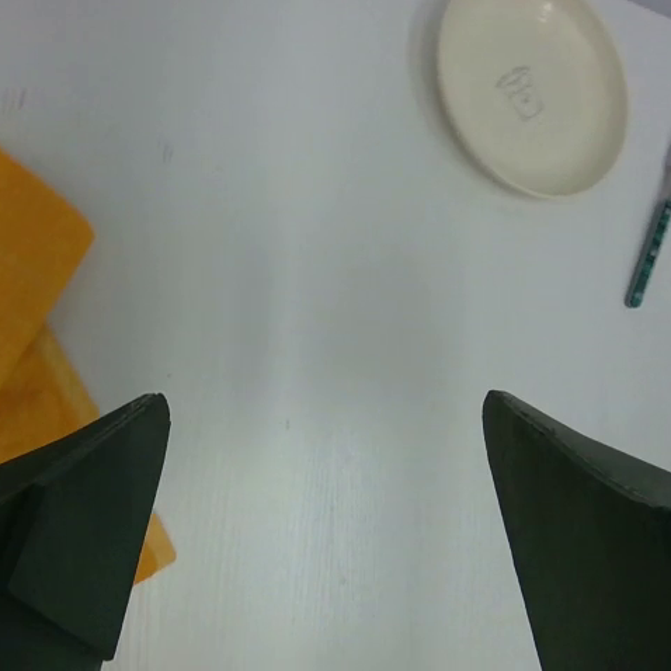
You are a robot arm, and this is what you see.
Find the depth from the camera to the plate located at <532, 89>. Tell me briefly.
Close to 0.471 m.
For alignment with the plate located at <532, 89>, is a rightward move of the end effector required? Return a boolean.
True
